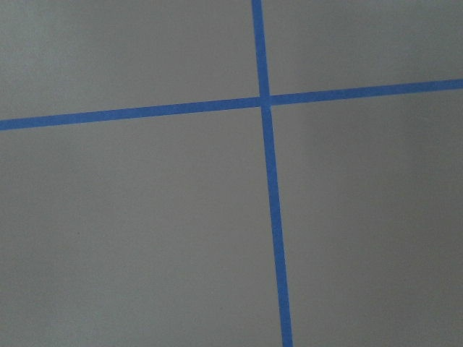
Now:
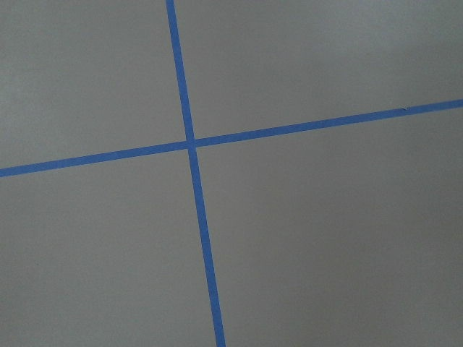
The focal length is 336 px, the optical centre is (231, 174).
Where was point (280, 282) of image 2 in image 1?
[328, 281]
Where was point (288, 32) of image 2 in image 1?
out of view
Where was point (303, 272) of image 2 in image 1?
[355, 271]
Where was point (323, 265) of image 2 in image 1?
[377, 265]
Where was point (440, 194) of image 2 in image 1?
out of view
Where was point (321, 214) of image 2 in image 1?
[379, 209]
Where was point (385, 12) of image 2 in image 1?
out of view
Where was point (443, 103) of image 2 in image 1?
out of view
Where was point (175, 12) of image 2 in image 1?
out of view
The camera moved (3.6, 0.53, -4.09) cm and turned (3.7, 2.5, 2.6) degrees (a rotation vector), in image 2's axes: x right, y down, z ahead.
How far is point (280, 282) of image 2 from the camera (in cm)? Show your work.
In image 1: (328, 281)
Lens distortion: small
Without the rotation = (328, 281) rotated by (-3.7, -2.5, -2.6) degrees = (320, 300)
Shift in x = 320 - 280 = 40 px
Pixels from centre = 320 - 231 = 89 px
Depth = (focal length · move right - pixels from centre · move ahead) / shift = (336 · 3.6 - 89 · (-4.09)) / 40 = (1209.6 - (-364.01)) / 40 = 1573.61 / 40 = 39.3 cm
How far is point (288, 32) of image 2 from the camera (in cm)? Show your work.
In image 1: out of view, so can't triangulate
Depth ≈ 43.2 cm
